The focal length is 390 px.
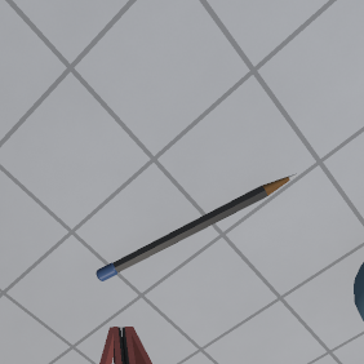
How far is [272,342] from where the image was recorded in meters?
0.248

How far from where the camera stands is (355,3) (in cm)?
19.3

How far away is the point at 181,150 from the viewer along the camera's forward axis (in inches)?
7.75

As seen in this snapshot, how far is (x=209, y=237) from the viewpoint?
0.215 meters

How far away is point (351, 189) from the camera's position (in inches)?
8.73

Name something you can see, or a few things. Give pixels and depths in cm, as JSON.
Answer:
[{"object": "pencil", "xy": [191, 229], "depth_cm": 20.4}]

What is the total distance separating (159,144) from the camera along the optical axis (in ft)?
0.636

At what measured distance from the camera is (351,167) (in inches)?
8.57

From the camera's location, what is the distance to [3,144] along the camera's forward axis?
17.7 centimetres

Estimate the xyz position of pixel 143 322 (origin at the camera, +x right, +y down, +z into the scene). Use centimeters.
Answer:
(-2.2, 8.4, 22.6)

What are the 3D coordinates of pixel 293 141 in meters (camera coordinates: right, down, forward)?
(0.049, -0.017, 0.207)
